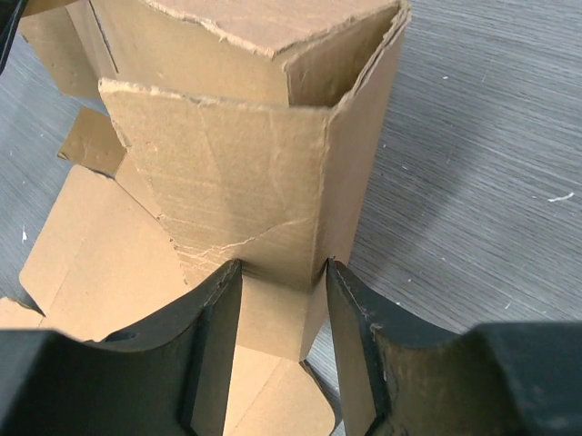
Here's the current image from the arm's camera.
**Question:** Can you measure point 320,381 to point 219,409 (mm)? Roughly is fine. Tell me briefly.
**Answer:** Just about 164 millimetres.

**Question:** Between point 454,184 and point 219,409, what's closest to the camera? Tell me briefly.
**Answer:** Point 219,409, I think.

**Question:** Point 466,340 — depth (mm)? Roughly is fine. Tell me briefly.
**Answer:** Roughly 38 millimetres from the viewpoint.

